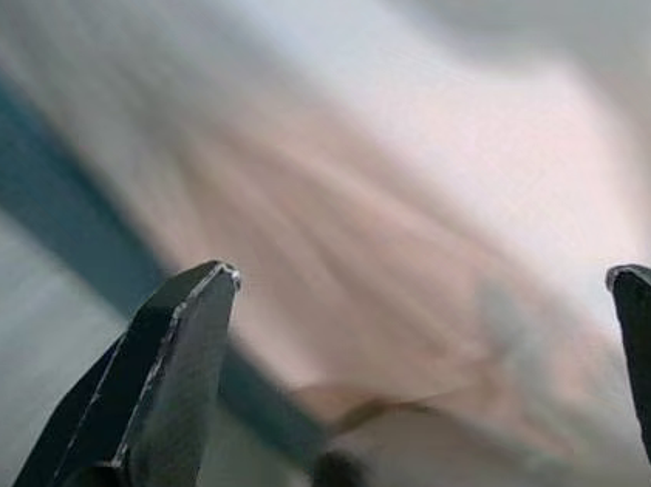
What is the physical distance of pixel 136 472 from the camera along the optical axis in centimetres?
7.2

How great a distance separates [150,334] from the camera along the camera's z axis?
0.081 metres

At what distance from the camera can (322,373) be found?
1.367 ft

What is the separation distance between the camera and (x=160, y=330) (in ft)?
0.263

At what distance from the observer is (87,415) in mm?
72

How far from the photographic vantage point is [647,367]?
3.64 inches
